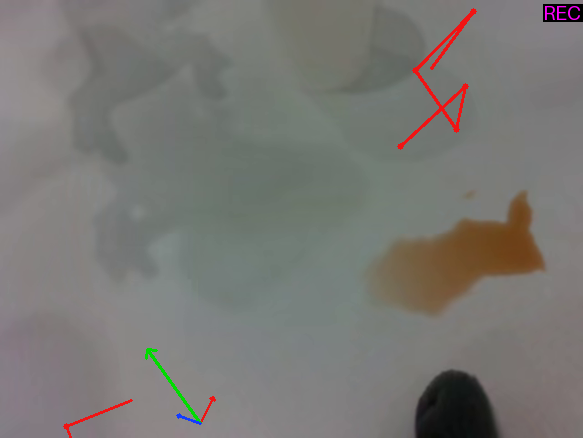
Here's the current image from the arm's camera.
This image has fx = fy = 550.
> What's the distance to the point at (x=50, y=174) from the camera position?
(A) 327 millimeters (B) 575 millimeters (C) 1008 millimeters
A
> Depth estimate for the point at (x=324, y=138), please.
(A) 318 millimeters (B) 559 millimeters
A
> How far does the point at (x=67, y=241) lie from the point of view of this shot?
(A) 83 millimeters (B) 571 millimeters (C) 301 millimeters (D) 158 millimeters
C
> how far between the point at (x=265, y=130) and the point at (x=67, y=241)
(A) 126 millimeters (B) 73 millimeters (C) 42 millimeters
A
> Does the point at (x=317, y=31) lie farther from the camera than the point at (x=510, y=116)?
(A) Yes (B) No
A
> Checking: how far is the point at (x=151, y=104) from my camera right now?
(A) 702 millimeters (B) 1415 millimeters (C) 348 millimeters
C
